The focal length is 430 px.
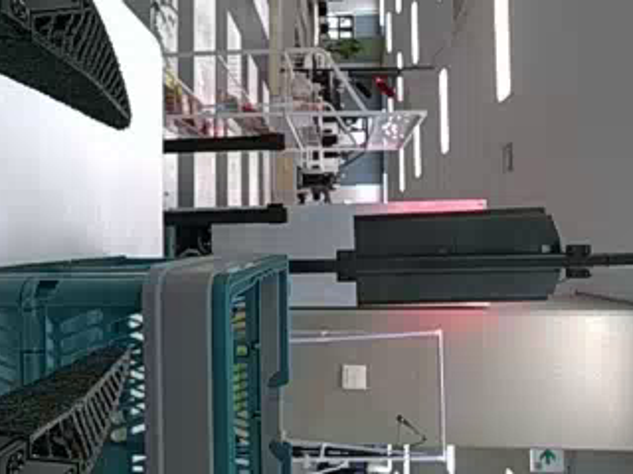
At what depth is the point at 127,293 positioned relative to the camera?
293mm

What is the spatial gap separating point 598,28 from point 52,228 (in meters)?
3.596

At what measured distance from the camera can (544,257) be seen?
147.0 centimetres

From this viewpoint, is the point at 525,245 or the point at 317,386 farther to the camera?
the point at 317,386

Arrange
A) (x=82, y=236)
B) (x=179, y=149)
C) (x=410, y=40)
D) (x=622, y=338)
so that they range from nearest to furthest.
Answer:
(x=82, y=236) → (x=179, y=149) → (x=622, y=338) → (x=410, y=40)

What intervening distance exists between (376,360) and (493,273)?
3.168 feet

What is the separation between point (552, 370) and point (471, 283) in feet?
3.426

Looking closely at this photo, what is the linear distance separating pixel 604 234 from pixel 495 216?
1.591 metres

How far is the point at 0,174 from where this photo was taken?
0.413 meters

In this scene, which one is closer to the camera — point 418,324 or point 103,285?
point 103,285

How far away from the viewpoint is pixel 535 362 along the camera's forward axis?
222.6cm

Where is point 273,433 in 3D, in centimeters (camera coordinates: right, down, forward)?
(-5.9, 26.9, 58.2)

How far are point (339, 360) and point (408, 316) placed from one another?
0.436 m

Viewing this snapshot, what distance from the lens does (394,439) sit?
2262 mm

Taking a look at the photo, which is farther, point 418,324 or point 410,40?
point 410,40

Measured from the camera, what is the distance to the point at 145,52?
720 mm

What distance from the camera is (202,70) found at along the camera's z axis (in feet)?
11.351

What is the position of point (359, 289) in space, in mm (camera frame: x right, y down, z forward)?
(156, 195, 1603)

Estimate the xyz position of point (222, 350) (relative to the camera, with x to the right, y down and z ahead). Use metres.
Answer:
(-0.063, 0.076, 0.285)

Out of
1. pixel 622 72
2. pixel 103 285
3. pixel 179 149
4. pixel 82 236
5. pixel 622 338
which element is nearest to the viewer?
pixel 103 285

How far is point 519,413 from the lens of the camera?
2229mm

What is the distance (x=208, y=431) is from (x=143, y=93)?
2.005 feet

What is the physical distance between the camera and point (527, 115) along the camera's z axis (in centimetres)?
383.5
